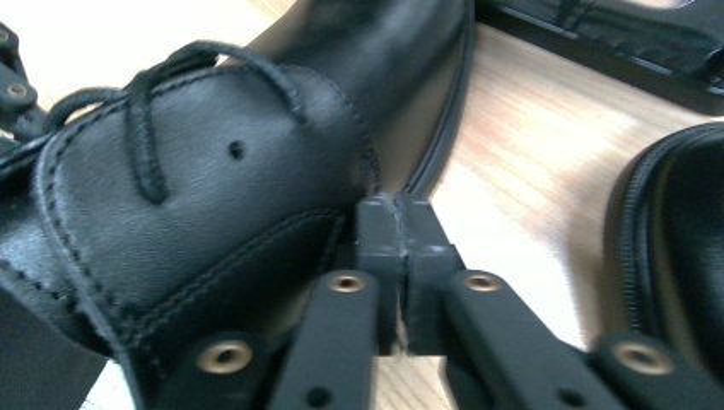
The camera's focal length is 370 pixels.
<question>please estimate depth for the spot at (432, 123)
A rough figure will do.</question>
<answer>Around 14 centimeters.</answer>
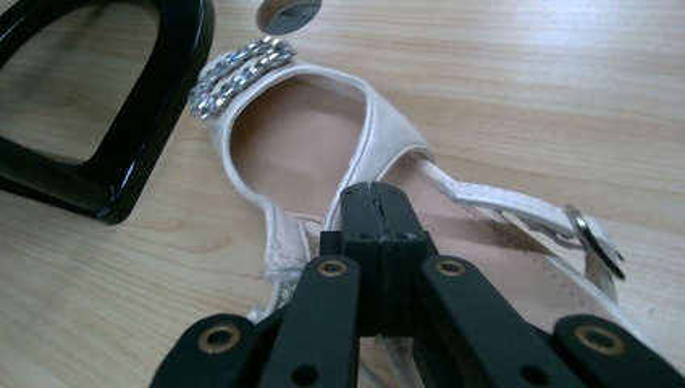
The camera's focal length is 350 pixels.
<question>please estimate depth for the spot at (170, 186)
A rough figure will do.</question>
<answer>Around 21 centimeters.</answer>
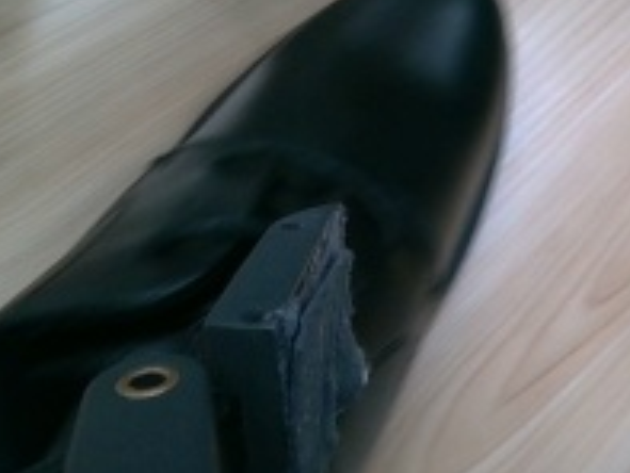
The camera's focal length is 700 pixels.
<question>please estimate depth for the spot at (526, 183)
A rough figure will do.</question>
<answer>Around 26 centimeters.</answer>
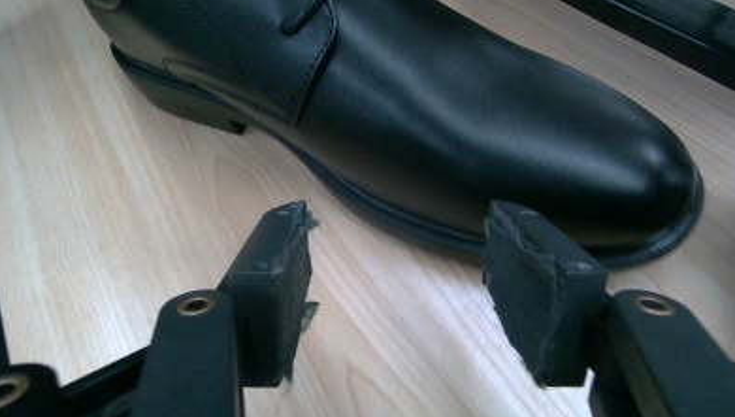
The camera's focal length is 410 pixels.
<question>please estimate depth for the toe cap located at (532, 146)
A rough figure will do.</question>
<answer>Around 12 centimeters.</answer>
